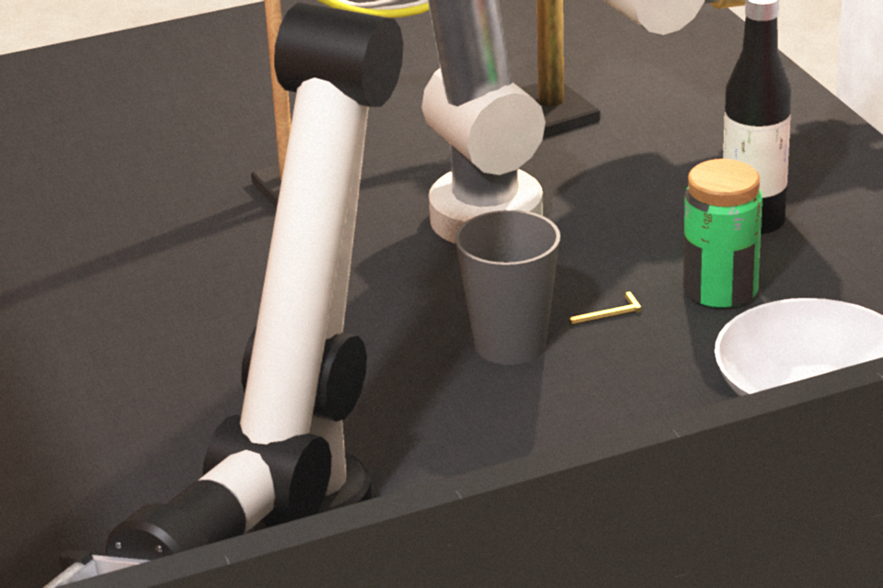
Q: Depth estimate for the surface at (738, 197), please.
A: ~1.95 m
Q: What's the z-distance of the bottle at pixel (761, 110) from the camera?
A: ~2.05 m
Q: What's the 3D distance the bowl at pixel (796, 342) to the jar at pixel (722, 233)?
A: ~0.11 m
